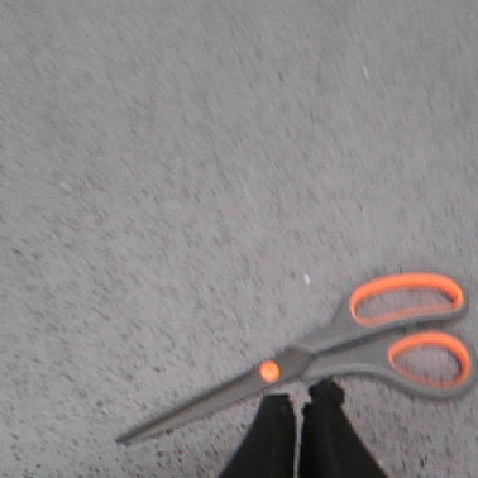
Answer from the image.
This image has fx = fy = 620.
How far the fingers are from the scissors located at [361, 342]?
Answer:
approx. 23.0 cm
